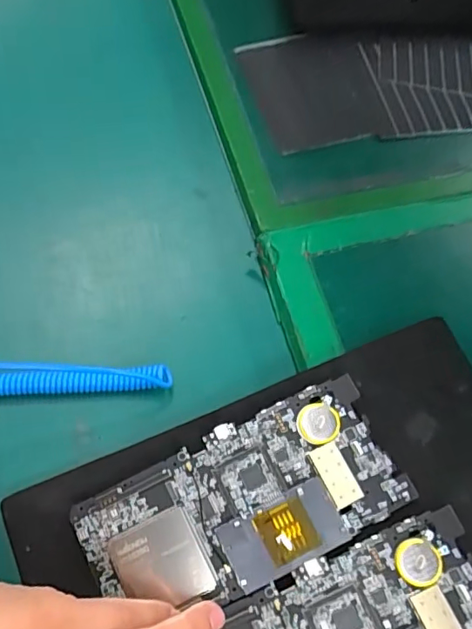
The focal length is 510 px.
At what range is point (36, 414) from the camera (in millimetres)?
268

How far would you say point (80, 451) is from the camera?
266 mm

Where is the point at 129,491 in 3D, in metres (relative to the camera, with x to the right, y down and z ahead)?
(-0.054, 0.089, 0.246)

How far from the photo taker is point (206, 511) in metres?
0.245

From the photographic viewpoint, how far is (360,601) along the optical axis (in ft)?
0.762

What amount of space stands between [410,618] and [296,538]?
6.0cm

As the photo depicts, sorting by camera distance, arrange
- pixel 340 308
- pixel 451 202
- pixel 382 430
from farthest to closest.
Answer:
pixel 451 202 → pixel 340 308 → pixel 382 430

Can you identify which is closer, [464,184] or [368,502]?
[368,502]

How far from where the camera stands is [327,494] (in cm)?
24.8

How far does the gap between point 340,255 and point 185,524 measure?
18.1 centimetres

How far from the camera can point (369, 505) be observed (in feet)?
0.815

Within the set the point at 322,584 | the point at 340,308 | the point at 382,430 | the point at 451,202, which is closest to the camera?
the point at 322,584

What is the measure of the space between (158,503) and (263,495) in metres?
0.052

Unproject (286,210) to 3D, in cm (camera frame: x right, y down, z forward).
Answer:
(3.0, -6.3, 32.7)

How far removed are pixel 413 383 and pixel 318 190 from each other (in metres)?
0.137

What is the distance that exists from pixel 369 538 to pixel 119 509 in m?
0.122

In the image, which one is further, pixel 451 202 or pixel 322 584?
pixel 451 202

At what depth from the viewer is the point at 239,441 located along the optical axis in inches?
10.06

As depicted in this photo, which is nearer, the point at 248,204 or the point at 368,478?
the point at 368,478

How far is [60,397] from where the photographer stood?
272 mm

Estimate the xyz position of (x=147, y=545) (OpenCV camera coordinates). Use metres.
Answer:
(-0.043, 0.112, 0.236)

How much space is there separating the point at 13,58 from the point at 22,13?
7.6 cm

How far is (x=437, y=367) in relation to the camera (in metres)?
0.278
